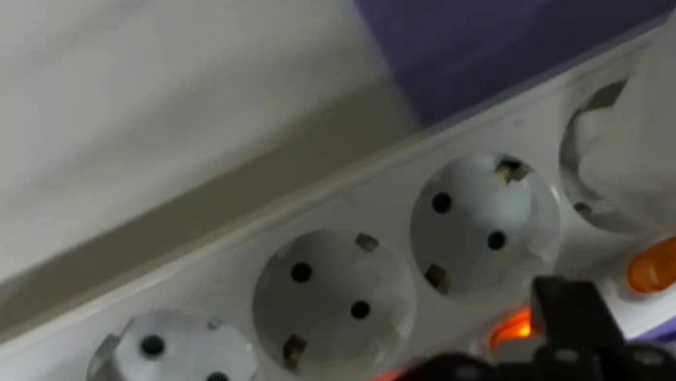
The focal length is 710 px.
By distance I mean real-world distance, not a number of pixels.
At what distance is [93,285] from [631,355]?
0.149 meters

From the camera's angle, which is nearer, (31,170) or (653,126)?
(653,126)

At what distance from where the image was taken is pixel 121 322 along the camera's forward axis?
17.2cm

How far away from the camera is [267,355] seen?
0.581 ft

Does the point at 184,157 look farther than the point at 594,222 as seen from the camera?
Yes

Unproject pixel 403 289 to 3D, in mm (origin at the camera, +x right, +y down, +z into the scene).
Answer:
(17, 26, 182)

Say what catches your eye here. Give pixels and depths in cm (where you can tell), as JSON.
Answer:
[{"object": "dimmer switch", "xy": [665, 264], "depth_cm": 17.9}, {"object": "lit switch", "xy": [512, 327]}]

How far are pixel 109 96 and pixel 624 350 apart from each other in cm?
15.0

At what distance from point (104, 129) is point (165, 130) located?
0.016 meters

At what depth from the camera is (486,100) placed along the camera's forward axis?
0.210m

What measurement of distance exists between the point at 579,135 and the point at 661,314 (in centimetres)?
5.6

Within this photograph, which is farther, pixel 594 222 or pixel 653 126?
pixel 594 222

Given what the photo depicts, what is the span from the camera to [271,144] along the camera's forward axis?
21.0 centimetres

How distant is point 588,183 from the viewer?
0.168 m

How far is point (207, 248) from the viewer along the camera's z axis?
0.172 metres

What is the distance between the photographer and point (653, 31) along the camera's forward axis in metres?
0.175

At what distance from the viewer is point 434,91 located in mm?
212

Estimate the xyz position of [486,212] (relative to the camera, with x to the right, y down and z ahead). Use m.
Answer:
(0.040, 0.006, 0.190)
